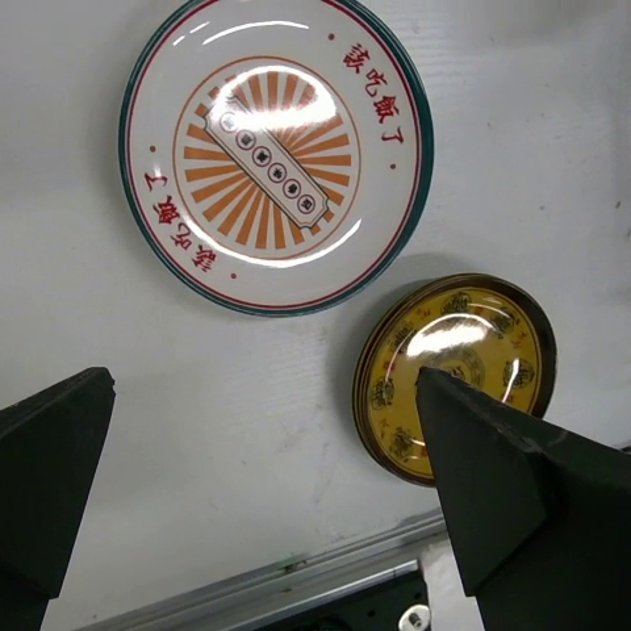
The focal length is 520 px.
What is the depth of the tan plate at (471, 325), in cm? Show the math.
True span ≈ 15.2 cm
Edges: (357, 429), (543, 312)
Span in the image = √((543 - 357)² + (429 - 312)²) = 220 px
Depth = focal length × true span / span in the image = 520 × 15.2 / 220 = 35.9 cm
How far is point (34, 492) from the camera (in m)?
0.105
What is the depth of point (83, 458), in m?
0.132
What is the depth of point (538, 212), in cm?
36.5
